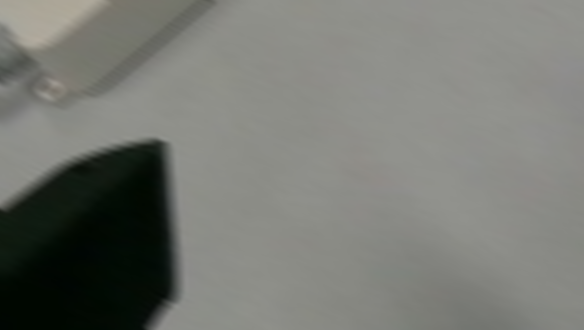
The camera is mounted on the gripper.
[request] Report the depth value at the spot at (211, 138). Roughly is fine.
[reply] roughly 10 inches
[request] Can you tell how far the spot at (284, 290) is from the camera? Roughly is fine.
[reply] roughly 8 inches
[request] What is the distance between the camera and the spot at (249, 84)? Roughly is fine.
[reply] roughly 10 inches
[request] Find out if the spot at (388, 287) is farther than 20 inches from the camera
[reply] no
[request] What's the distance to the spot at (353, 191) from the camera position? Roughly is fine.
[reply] roughly 8 inches
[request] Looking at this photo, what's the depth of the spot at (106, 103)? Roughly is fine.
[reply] roughly 11 inches
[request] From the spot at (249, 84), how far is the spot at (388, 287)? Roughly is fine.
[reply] roughly 4 inches
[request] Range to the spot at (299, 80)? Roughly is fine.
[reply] roughly 9 inches
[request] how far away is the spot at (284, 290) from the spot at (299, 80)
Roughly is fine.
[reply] roughly 3 inches
